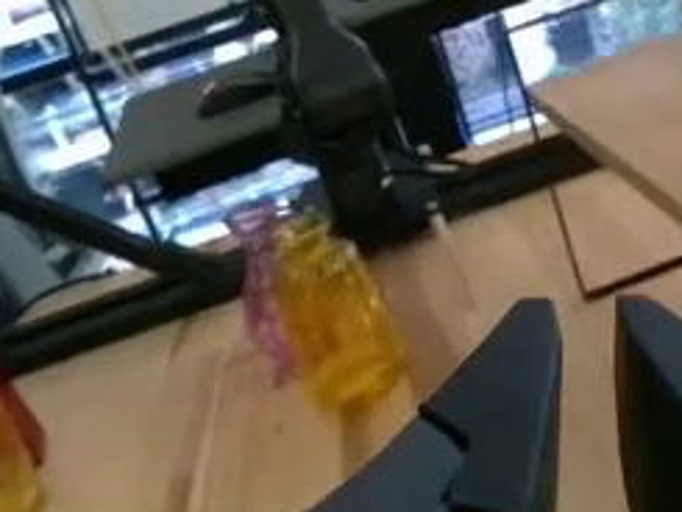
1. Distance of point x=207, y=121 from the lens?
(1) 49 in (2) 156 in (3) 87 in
1
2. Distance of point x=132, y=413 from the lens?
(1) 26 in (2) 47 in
1
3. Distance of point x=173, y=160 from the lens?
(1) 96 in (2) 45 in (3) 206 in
2
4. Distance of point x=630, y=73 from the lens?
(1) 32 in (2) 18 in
2
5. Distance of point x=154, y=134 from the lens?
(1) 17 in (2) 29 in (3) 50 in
3
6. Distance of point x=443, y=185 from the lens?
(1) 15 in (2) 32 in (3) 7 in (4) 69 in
2
